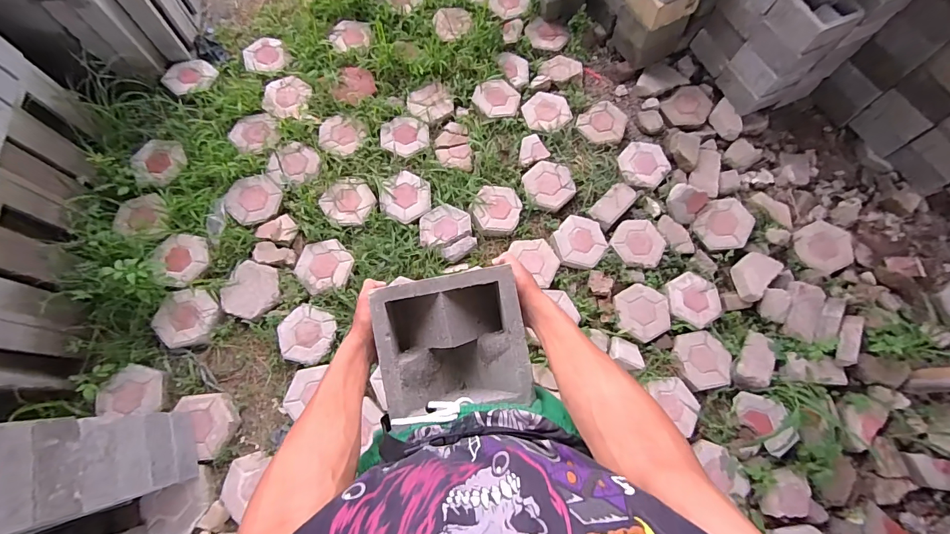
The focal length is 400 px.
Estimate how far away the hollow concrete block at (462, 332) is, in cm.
56.0
